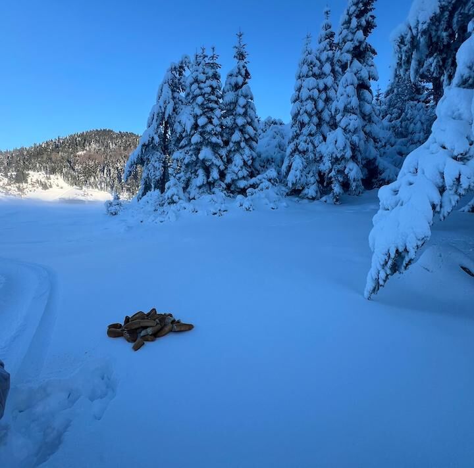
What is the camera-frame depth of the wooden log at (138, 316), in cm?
497.3
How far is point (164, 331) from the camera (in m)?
4.590
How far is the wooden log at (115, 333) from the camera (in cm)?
463.3
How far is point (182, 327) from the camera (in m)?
4.660
